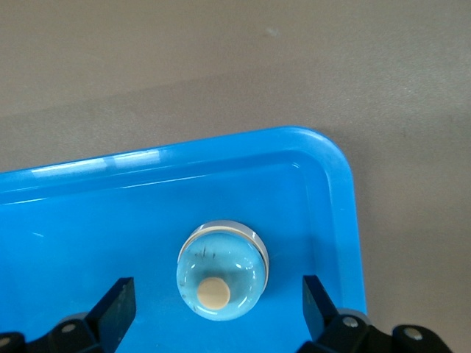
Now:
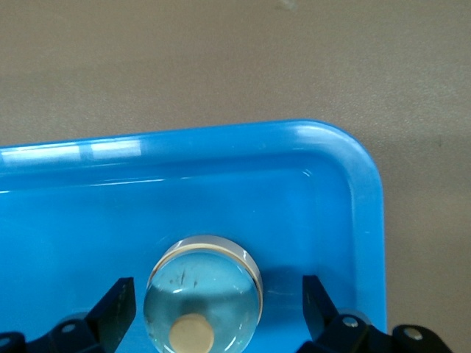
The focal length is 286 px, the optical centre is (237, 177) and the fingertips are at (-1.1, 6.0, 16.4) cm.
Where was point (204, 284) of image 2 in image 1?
[221, 256]
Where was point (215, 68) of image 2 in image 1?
[219, 88]
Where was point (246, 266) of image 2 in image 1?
[253, 242]
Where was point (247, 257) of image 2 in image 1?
[255, 236]
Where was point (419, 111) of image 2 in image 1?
[386, 109]
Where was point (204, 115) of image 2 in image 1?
[212, 126]
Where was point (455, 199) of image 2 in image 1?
[419, 179]
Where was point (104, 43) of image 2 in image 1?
[131, 74]
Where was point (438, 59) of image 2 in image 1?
[398, 66]
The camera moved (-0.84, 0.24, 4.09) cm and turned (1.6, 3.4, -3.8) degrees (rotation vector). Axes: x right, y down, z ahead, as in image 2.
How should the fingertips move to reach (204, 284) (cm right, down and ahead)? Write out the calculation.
Same point in image 1: (221, 256)
Lens distortion: small
With the camera's turn undone = (221, 256) rotated by (-1.6, -3.4, 3.8) degrees = (198, 263)
Shift in y = 263 - 284 = -21 px
Pixels from centre = 263 - 177 = 86 px
Depth = (focal length × move down - pixels from centre × move ahead) / shift = (286 × 0.24 - 86 × 4.09) / (-21) = (68.64 - 351.74) / (-21) = -283.1 / (-21) = 13.5 cm
Right of the camera = (x - centre x) × depth / focal length = (204 - 237) × 13.5 / 286 = -1.6 cm
Down from the camera = (y - centre y) × depth / focal length = (284 - 177) × 13.5 / 286 = 5.1 cm
From the fingertips = (right, down, depth) - fingertips = (-1.6, 5.1, 13.5) - (-1.1, 6.0, 16.4) = (-0.5, -0.9, -2.9) cm
Between the fingers? maybe
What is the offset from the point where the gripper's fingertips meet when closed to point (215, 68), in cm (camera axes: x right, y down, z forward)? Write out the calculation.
Same point in image 1: (219, 88)
Lens distortion: small
With the camera's turn undone = (219, 88) rotated by (-1.6, -3.4, 3.8) degrees = (208, 95)
Shift in y = 95 - 68 = 27 px
Pixels from centre = 95 - 177 = -82 px
Depth = (focal length × move down - pixels from centre × move ahead) / shift = (286 × 0.24 - (-82) × 4.09) / 27 = (68.64 - (-335.38)) / 27 = 404.02 / 27 = 15.0 cm
Right of the camera = (x - centre x) × depth / focal length = (215 - 237) × 15.0 / 286 = -1.2 cm
Down from the camera = (y - centre y) × depth / focal length = (68 - 177) × 15.0 / 286 = -5.7 cm
From the fingertips = (right, down, depth) - fingertips = (-1.2, -5.7, 15.0) - (-1.1, 6.0, 16.4) = (-0.1, -11.7, -1.4) cm
Between the fingers? no
